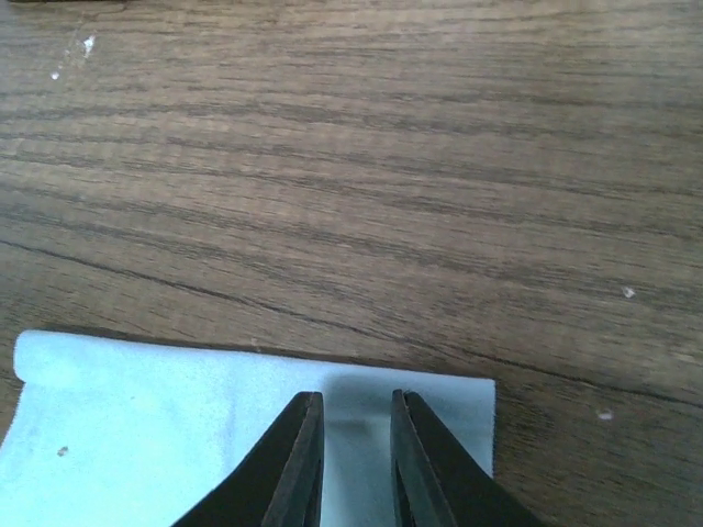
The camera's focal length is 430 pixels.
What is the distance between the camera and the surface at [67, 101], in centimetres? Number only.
16.3
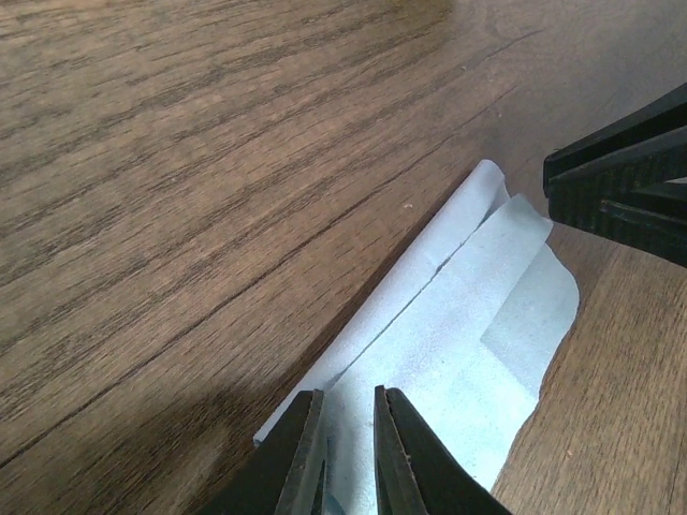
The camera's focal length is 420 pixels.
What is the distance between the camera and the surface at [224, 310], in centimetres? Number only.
10.9
